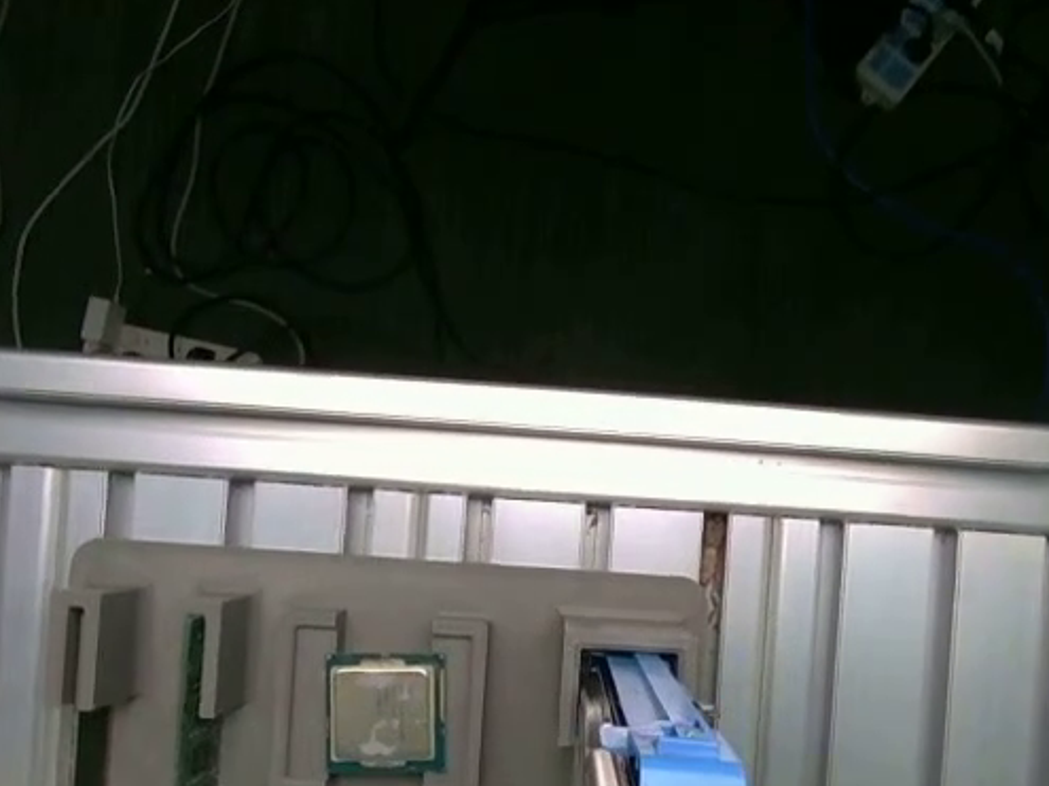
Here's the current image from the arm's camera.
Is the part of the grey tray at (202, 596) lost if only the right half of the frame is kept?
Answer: yes
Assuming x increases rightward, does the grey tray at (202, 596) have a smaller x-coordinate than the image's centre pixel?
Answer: yes
